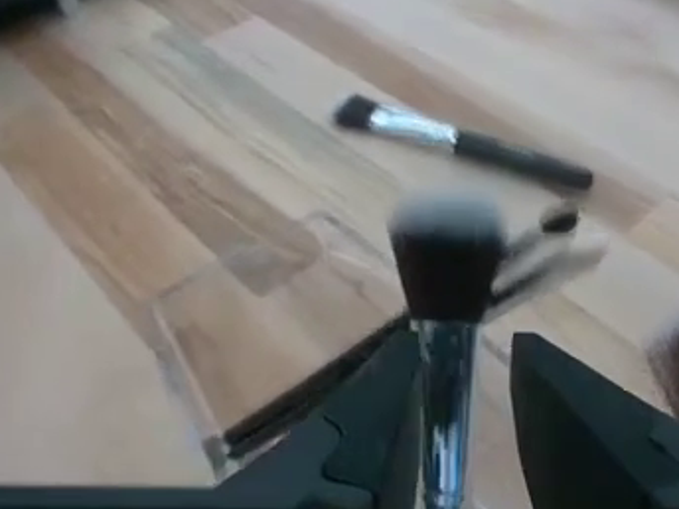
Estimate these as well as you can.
Question: Given the spot at (x=97, y=2) and the spot at (x=409, y=362), return the one closer to the camera. Return JSON.
Answer: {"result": "spot at (x=409, y=362)"}

Question: The spot at (x=366, y=223): how much farther than the spot at (x=101, y=383), in cm? Return JSON.
Answer: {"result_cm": 4.1}

Question: I wonder if the spot at (x=302, y=397) is further away from the camera than the spot at (x=526, y=444). Return JSON.
Answer: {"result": true}

Question: Give me the range from the camera to the spot at (x=200, y=87). Report lengths in cm. Return JSON.
Answer: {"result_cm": 35.2}

